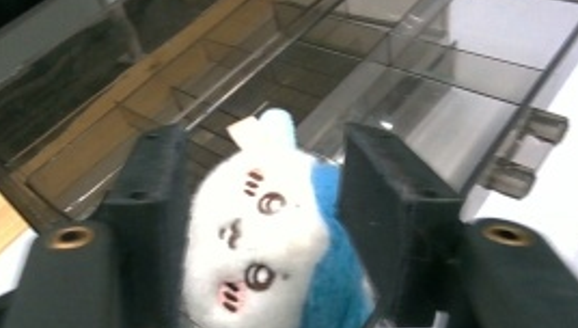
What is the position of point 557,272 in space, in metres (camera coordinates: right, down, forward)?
(0.039, 0.016, 0.072)

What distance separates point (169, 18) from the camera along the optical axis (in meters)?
0.280

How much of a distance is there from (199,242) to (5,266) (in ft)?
0.704

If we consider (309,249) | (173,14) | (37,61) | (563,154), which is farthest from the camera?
(173,14)

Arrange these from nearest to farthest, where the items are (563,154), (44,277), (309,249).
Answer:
(44,277), (309,249), (563,154)

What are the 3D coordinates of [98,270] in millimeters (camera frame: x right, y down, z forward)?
(-29, 16, 66)

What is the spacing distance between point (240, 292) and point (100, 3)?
1689 mm

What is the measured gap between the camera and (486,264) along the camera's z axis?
0.241ft

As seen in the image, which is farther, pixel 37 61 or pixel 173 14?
pixel 173 14

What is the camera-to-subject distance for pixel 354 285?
123 mm

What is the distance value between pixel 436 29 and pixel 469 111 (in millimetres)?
66

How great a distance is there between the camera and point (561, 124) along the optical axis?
0.156 metres

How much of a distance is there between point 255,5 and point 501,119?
0.156 metres

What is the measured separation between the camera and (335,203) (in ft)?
0.427

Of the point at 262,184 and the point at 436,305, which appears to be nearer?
the point at 436,305

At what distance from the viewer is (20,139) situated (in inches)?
8.73

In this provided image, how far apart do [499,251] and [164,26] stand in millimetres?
248

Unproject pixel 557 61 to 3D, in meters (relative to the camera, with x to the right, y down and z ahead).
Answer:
(0.085, -0.032, 0.161)

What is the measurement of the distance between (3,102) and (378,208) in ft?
0.670

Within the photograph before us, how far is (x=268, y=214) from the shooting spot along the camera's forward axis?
0.417 ft

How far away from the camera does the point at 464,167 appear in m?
0.258

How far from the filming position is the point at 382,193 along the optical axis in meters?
0.092

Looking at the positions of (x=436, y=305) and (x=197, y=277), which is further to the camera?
(x=197, y=277)
